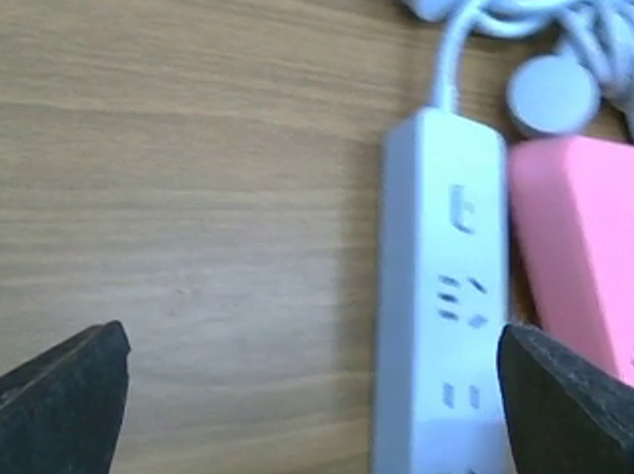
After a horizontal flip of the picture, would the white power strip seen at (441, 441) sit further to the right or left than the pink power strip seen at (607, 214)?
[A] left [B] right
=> [B] right
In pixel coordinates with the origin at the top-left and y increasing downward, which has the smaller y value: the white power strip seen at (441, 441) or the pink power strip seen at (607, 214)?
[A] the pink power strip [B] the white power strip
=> [A] the pink power strip
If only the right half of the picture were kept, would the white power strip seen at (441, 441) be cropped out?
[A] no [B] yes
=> [A] no
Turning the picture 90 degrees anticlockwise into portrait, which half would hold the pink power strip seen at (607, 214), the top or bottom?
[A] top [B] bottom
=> [A] top
